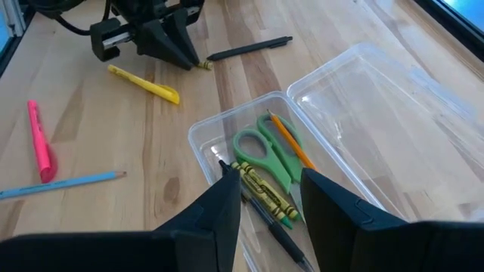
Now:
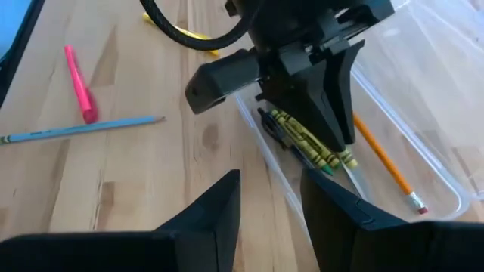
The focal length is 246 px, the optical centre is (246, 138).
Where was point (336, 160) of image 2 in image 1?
[294, 212]
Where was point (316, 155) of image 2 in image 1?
[275, 207]
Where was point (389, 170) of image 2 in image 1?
hidden
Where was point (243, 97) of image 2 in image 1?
[205, 149]
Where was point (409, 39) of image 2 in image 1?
[360, 87]
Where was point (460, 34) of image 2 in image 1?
[404, 82]
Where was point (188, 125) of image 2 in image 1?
[150, 180]
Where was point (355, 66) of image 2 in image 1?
[312, 115]
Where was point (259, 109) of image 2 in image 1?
[220, 161]
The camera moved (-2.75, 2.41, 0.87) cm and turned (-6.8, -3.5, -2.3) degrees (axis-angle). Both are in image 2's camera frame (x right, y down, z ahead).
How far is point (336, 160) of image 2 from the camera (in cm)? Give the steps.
Match in image 1: (294, 212)
Lens distortion: small
Without the rotation = (294, 212) rotated by (6.8, 3.5, 2.3) degrees = (306, 184)
Disparity in x = 306 − 336 = -30 px
Pixels from centre = 306 − 246 = 60 px
Depth = (focal length × move right − pixels from centre × move ahead) / disparity = (246 × (-2.75) − 60 × 0.87) / (-30) = (-676.5 − 52.2) / (-30) = -728.7 / (-30) = 24.3 cm
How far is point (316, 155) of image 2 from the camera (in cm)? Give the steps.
Match in image 1: (275, 207)
Lens distortion: small
Without the rotation = (275, 207) rotated by (6.8, 3.5, 2.3) degrees = (287, 178)
Disparity in x = 287 − 316 = -29 px
Pixels from centre = 287 − 246 = 41 px
Depth = (focal length × move right − pixels from centre × move ahead) / disparity = (246 × (-2.75) − 41 × 0.87) / (-29) = (-676.5 − 35.67) / (-29) = -712.17 / (-29) = 24.6 cm
